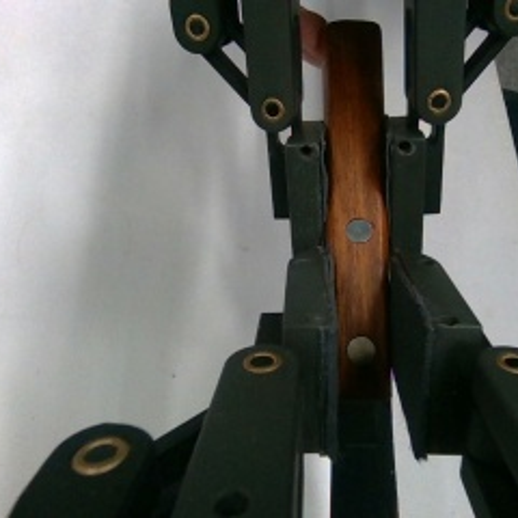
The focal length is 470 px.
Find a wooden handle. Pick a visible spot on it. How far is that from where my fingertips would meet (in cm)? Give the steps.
Where the fingertips would meet: at (359, 290), depth ≈ 11.4 cm
Wooden handle: at (352, 74), depth ≈ 9.2 cm
Ahead = object depth − fingertip depth = 9.2 − 11.4 = -2.2 cm
Right of the fingertips ≈ -0.3 cm
Down from the fingertips ≈ -4.4 cm
Straight-line distance = √(ahead² + right² + down²) = √((-2.2)² + (-0.3)² + (-4.4)²) = 4.9 cm
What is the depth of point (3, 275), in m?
0.16
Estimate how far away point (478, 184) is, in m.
0.18
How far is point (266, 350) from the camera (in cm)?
7.1
